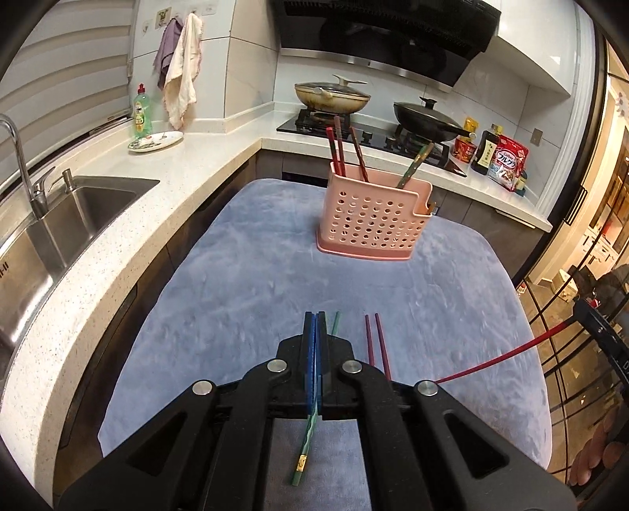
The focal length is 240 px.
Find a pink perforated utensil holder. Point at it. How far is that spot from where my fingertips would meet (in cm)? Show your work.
Where the fingertips would meet: pixel (314, 318), depth: about 13.1 cm
Pink perforated utensil holder: pixel (368, 220), depth: about 38.0 cm
Ahead = object depth - fingertip depth = 38.0 - 13.1 = 24.9 cm
Right of the fingertips: about 8.5 cm
Down from the fingertips: about -9.0 cm
Straight-line distance = sqrt(ahead^2 + right^2 + down^2) = sqrt(24.9^2 + 8.5^2 + (-9.0)^2) = 27.8 cm
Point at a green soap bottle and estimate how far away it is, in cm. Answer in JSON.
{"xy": [140, 103], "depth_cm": 59.0}
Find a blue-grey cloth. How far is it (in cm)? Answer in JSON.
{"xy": [243, 290], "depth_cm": 33.8}
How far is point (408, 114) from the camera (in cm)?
79.6
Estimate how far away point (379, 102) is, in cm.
106.3
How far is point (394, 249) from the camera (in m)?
0.429
